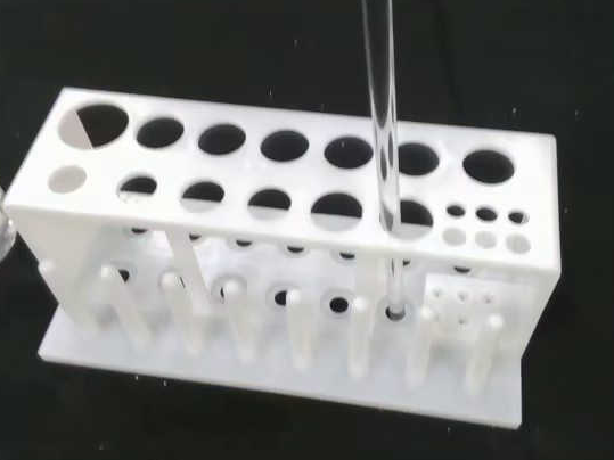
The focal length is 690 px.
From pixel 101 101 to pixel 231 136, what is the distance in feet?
0.21

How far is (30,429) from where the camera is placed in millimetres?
327

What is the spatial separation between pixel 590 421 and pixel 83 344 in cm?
23.9

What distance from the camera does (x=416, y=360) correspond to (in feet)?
1.00

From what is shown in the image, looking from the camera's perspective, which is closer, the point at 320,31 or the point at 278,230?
the point at 278,230

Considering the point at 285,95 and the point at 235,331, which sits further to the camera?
the point at 285,95

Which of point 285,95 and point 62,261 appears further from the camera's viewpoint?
point 285,95

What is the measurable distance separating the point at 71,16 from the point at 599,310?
0.40 m

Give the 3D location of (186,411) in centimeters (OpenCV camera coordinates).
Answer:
(-5.6, 8.5, 32.8)

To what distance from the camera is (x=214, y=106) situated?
319 mm

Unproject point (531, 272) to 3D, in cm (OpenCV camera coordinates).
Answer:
(8.5, 1.6, 26.4)

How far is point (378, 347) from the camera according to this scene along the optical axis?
335 mm

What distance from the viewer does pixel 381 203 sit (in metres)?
0.26

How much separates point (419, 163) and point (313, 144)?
50 millimetres

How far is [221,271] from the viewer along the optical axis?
364mm

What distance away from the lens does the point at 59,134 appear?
0.31m

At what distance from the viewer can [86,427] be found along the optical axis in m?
0.33

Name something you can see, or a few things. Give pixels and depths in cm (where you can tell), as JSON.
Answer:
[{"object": "rack", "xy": [299, 248]}, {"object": "rod", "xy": [379, 111], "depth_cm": 21.4}]
